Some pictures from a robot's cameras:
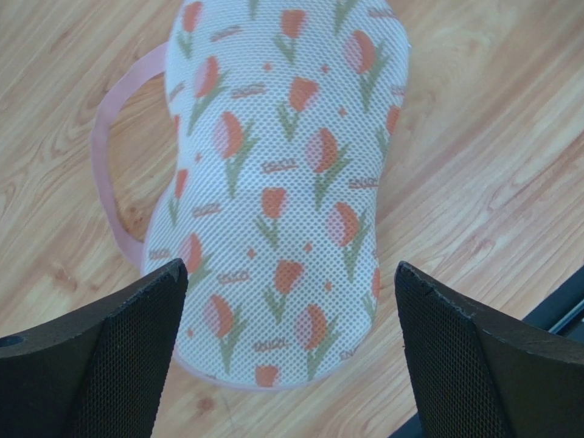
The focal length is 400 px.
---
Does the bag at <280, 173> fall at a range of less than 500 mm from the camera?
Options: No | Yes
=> Yes
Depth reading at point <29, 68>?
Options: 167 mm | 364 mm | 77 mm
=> 364 mm
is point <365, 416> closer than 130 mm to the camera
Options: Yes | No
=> No
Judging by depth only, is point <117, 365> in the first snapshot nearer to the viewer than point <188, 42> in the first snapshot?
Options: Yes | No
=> Yes
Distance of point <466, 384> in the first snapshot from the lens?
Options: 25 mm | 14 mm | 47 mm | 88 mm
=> 88 mm
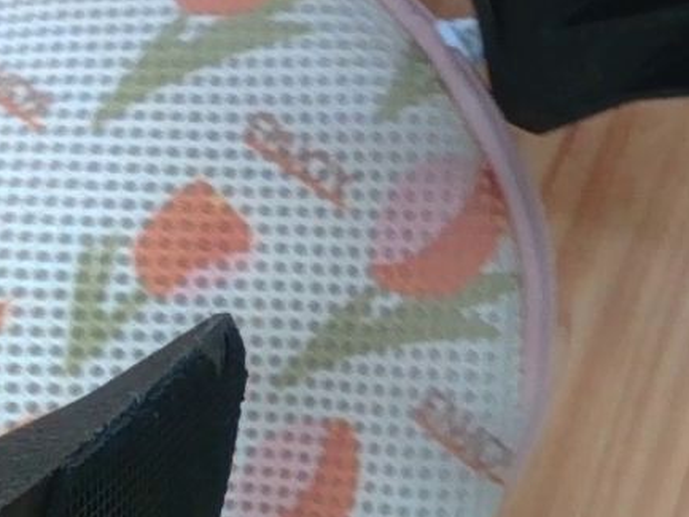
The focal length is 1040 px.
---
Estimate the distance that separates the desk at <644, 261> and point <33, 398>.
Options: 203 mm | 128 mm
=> 128 mm
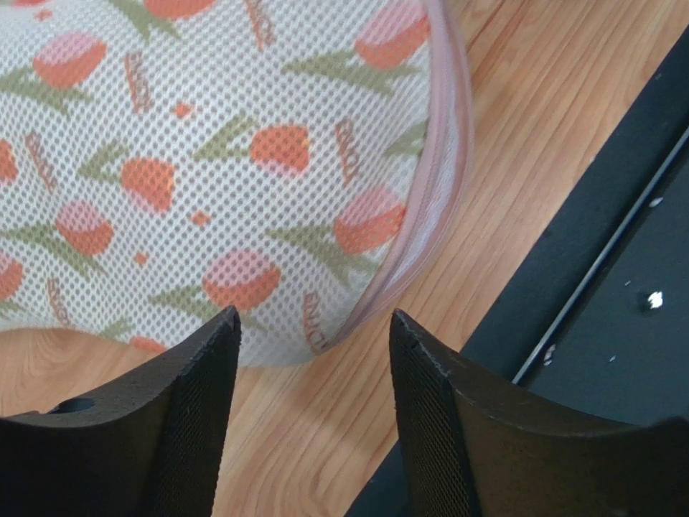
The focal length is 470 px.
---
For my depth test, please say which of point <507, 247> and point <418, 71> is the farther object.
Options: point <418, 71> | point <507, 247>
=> point <507, 247>
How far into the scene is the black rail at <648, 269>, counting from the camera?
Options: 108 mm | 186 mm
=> 186 mm
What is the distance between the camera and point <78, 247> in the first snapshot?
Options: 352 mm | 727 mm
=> 352 mm
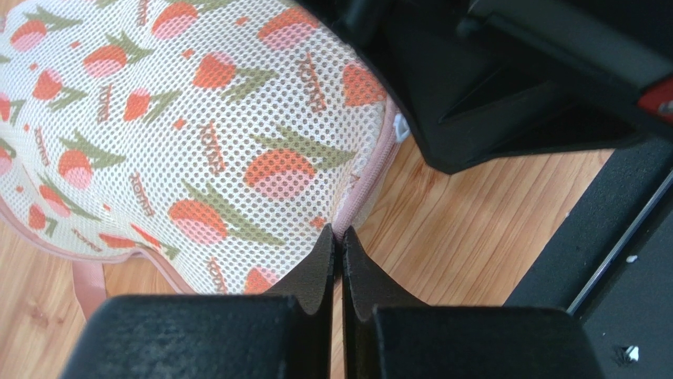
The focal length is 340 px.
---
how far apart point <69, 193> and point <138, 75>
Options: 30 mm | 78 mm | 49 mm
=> 78 mm
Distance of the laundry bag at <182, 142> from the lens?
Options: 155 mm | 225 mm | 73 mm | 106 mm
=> 155 mm
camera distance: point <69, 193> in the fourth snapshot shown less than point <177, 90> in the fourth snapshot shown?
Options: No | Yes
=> No
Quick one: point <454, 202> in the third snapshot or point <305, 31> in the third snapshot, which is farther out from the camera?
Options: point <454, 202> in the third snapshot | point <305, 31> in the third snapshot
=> point <454, 202> in the third snapshot
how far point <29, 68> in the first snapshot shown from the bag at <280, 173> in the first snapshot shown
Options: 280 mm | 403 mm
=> 280 mm
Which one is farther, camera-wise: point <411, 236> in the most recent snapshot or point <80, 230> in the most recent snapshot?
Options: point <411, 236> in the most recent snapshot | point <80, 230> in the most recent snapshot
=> point <80, 230> in the most recent snapshot
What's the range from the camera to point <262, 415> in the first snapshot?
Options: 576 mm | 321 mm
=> 321 mm
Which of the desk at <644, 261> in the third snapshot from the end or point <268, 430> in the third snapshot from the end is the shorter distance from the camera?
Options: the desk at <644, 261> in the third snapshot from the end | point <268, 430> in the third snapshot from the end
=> point <268, 430> in the third snapshot from the end
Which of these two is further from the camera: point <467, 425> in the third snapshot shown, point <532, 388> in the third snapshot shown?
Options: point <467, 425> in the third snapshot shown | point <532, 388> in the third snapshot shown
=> point <532, 388> in the third snapshot shown
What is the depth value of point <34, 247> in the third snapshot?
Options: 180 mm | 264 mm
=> 180 mm
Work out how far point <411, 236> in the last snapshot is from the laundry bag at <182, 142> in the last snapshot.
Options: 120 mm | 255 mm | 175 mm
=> 120 mm
